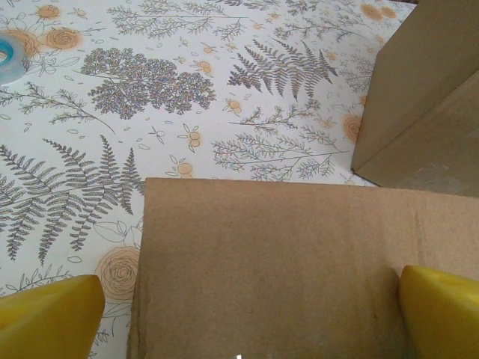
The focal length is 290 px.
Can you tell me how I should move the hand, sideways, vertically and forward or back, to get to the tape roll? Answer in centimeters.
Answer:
left 20.3, up 5.1, forward 20.1
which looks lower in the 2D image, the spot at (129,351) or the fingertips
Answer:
the spot at (129,351)
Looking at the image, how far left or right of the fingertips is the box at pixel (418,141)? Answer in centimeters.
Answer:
right 15.0
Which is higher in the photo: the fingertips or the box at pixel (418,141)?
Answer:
the box at pixel (418,141)
